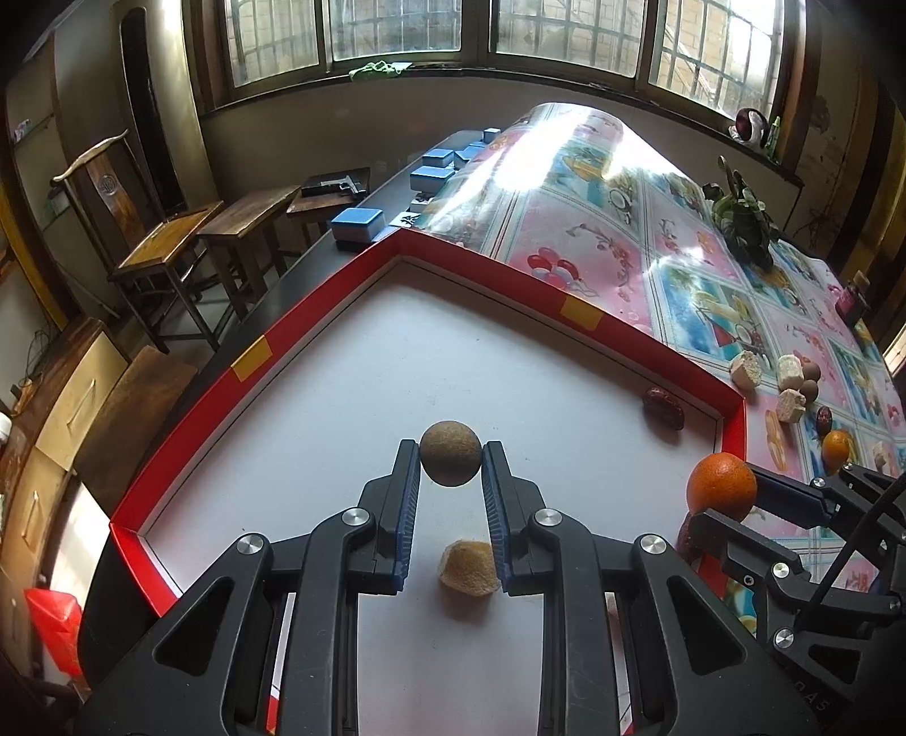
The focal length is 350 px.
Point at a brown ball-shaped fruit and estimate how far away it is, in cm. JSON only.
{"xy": [448, 448], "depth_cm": 11.4}
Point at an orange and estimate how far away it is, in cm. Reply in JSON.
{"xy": [722, 484], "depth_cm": 10.1}
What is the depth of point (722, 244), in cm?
35.1
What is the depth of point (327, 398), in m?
0.18
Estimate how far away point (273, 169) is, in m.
1.27
